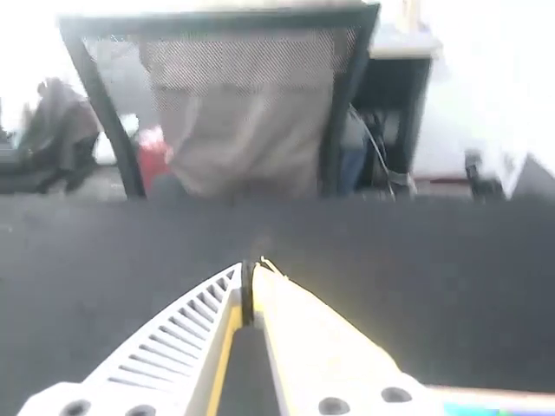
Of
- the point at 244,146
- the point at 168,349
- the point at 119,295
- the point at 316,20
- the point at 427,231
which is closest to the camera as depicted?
the point at 168,349

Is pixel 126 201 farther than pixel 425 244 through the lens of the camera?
Yes

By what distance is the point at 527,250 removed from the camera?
409 millimetres

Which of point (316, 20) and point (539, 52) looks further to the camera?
point (539, 52)

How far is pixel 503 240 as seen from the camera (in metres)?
0.423

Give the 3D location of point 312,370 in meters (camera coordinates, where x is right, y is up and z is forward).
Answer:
(0.009, -0.034, 0.080)

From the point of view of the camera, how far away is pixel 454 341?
0.322m

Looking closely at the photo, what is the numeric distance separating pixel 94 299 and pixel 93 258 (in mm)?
63

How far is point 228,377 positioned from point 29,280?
244mm

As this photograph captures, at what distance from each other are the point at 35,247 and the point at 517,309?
496 millimetres

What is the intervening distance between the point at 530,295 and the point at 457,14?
1236 millimetres

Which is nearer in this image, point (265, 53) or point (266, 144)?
point (265, 53)

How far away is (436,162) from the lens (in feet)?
5.131

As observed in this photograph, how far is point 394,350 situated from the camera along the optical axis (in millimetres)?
319

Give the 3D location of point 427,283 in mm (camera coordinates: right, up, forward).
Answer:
(152, -77, 377)

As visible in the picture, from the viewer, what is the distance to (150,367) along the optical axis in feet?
0.263

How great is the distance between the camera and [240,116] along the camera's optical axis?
66.9 centimetres

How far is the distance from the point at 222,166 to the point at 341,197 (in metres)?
0.272

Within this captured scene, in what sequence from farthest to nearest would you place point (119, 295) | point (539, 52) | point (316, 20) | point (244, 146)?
point (539, 52) > point (244, 146) > point (316, 20) > point (119, 295)

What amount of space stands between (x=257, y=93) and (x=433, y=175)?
116.3cm

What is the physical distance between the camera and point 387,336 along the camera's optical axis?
330 millimetres

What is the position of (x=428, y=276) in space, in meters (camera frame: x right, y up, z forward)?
(0.156, -0.072, 0.384)

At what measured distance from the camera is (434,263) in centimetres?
40.0
